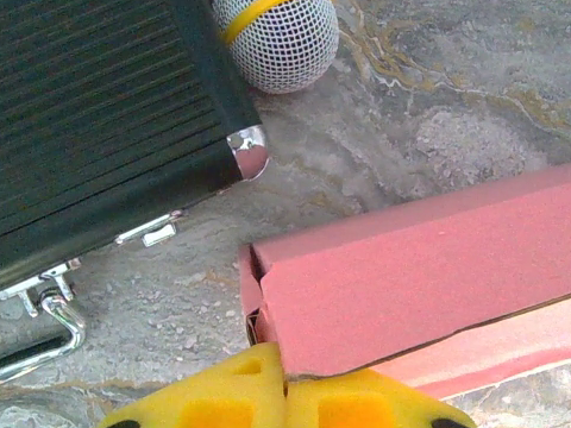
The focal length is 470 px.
**What's the distance to the spot at pixel column 493, row 303 from the camera position? (Unit: inches)**
3.2 inches.

**Using depth, how far is the spot at pixel column 289, row 360 from the spot at pixel column 493, row 303? (Unit: inches)**
1.5 inches.

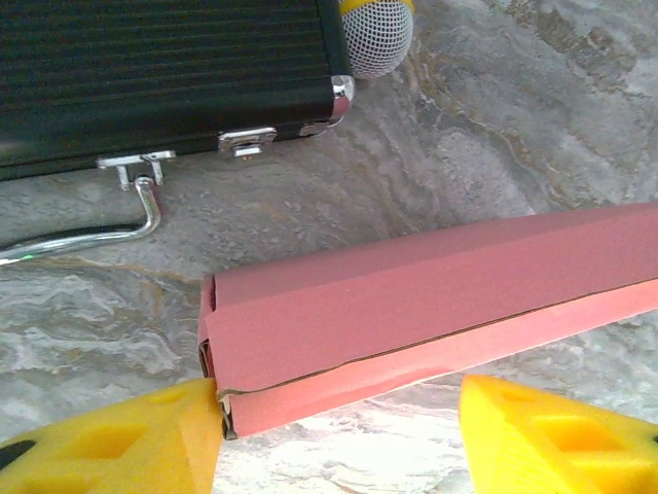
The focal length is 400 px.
**What's the distance to the spot at pixel column 168, row 464 from the camera position? (Unit: inches)**
2.6 inches.

**Using depth, how far is the spot at pixel column 232, row 450 from the spot at pixel column 557, row 101? (Unit: inches)**
12.7 inches.

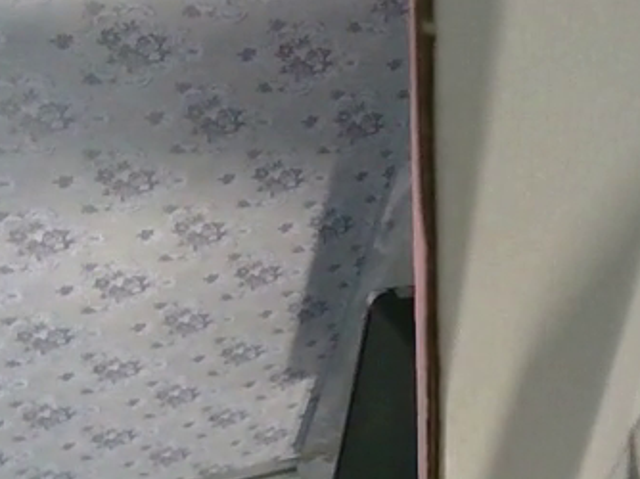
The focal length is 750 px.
**What's the distance to the spot at pixel column 62, row 391 from the camera position? (Unit: inches)**
30.6 inches.

**Using depth, how far is the spot at pixel column 106, row 240 from the spot at pixel column 234, row 366? (Unit: inches)**
9.3 inches.

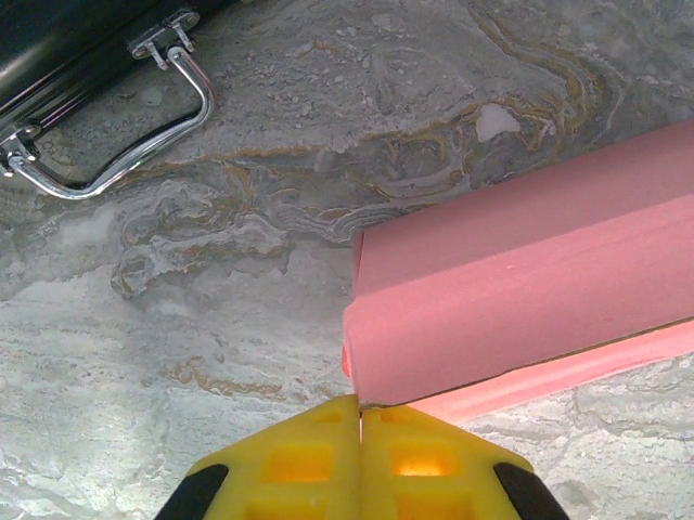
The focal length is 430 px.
**What's the distance to the spot at pixel column 504, row 359 from the camera position? (Unit: inches)**
3.4 inches.

**Using depth, how far is the spot at pixel column 504, row 359 from the spot at pixel column 184, row 258? (Unit: inches)**
7.7 inches.

